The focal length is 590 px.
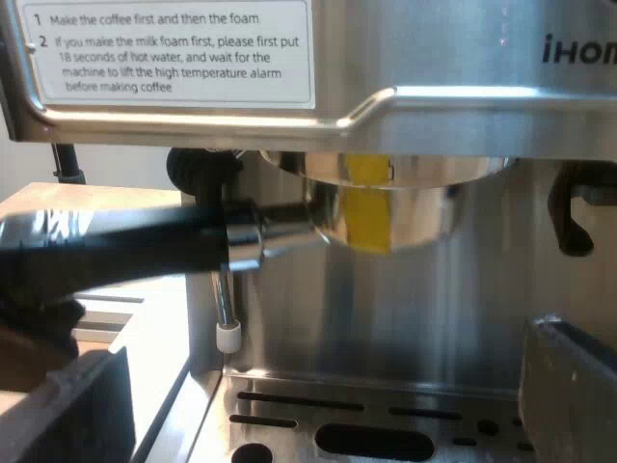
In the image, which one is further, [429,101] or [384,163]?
[384,163]

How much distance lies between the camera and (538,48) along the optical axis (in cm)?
12.8

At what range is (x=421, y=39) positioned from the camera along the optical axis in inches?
5.13

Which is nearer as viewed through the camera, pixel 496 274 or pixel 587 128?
pixel 587 128

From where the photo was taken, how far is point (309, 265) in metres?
0.294

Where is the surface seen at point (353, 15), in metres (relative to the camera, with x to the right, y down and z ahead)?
(0.008, -0.050, 0.130)

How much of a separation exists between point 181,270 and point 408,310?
13.7 centimetres

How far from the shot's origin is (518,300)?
288mm

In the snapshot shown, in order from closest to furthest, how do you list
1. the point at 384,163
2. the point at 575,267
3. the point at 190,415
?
1. the point at 384,163
2. the point at 575,267
3. the point at 190,415

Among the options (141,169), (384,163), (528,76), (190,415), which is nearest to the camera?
(528,76)

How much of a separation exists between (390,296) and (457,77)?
6.88 inches

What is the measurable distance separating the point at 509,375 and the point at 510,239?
7.8 centimetres

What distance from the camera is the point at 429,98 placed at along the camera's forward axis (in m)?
0.136

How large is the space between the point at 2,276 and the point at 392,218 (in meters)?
0.122

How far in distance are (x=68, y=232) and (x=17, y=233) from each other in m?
0.015

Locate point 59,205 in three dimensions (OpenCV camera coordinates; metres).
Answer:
(-0.287, -0.040, 0.661)

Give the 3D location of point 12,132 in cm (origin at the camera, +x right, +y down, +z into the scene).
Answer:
(-8.0, -2.9, 15.6)

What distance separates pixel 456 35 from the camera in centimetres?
12.9

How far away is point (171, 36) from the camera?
0.137m

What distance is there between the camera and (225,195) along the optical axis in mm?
286

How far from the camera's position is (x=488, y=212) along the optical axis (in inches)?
10.70

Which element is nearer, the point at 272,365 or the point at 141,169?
the point at 272,365

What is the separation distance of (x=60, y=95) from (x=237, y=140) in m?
0.045
